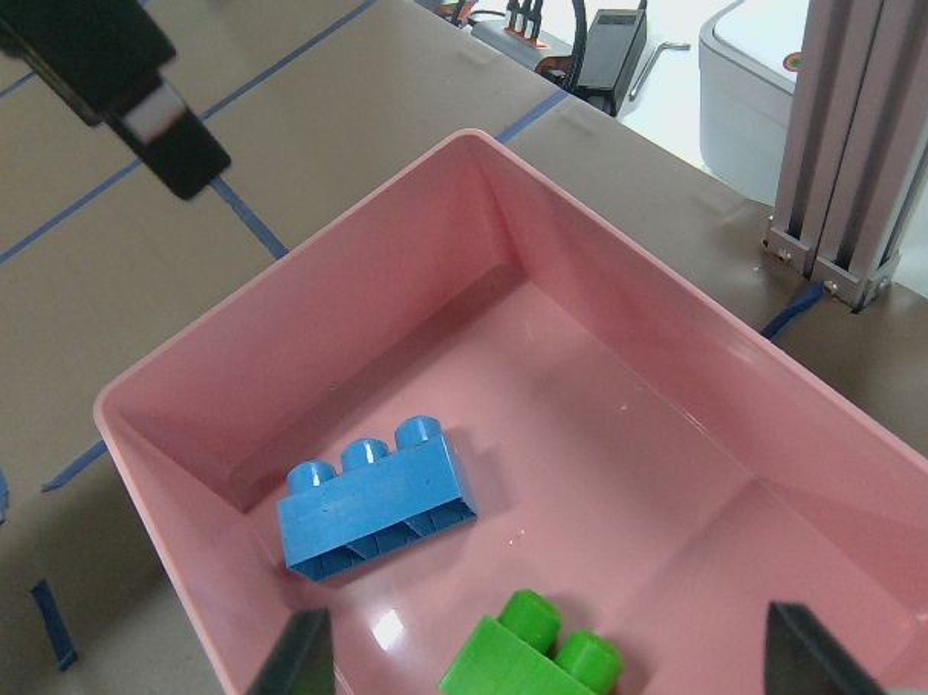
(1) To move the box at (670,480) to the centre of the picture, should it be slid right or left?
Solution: left
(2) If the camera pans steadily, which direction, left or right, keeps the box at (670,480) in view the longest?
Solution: right
